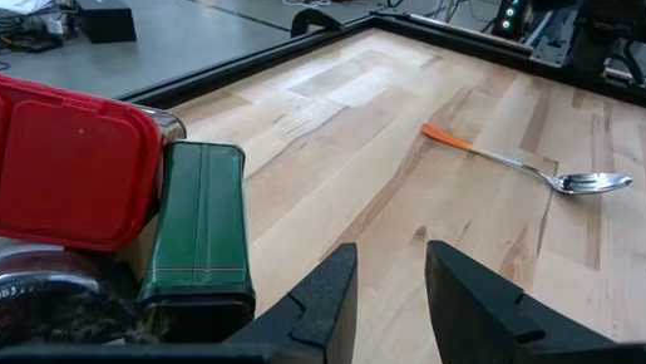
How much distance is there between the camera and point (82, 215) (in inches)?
4.86

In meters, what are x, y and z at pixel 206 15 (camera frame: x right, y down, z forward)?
(-1.082, -1.554, 3.903)

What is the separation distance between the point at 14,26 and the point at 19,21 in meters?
0.05

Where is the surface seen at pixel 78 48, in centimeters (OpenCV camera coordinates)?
(-171.6, -94.1, 299.9)

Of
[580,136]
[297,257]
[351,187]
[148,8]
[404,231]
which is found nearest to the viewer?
[297,257]

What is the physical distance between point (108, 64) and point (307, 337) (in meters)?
3.21

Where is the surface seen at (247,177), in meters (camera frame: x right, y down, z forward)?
(-0.060, -0.003, 0.333)

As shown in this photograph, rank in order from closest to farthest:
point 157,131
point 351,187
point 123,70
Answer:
point 157,131 → point 351,187 → point 123,70

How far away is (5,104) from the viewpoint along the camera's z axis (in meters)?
0.12

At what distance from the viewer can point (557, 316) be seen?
6.2 centimetres

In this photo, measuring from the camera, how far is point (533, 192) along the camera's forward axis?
359 mm

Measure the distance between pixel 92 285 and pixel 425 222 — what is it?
9.48 inches

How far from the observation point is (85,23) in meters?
3.05

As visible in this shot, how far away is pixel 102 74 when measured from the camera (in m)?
2.70

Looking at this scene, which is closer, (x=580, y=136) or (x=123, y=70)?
(x=580, y=136)

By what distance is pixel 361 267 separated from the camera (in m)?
0.26

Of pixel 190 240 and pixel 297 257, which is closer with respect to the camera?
pixel 190 240

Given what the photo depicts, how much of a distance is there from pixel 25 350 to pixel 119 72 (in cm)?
310.1

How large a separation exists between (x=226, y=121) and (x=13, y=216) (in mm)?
295

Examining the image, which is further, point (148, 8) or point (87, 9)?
point (148, 8)

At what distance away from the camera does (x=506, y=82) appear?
60.1 centimetres

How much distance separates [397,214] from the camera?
1.028ft

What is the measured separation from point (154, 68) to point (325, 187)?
289.1cm
